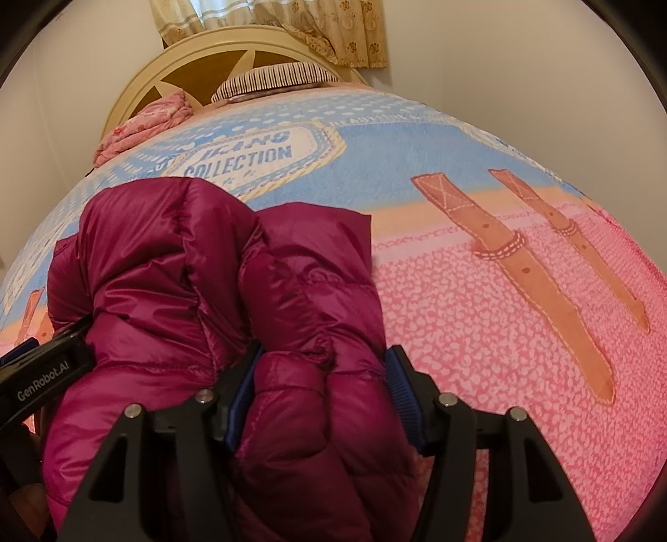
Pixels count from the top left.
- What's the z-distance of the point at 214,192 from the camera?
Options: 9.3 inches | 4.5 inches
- 4.5 inches
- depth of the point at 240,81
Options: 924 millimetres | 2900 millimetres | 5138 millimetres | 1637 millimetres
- 924 millimetres
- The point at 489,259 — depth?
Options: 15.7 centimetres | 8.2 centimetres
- 15.7 centimetres
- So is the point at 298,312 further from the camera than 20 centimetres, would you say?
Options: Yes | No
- No
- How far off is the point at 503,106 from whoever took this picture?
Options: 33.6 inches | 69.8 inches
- 33.6 inches
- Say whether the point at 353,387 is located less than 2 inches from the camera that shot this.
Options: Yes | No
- No
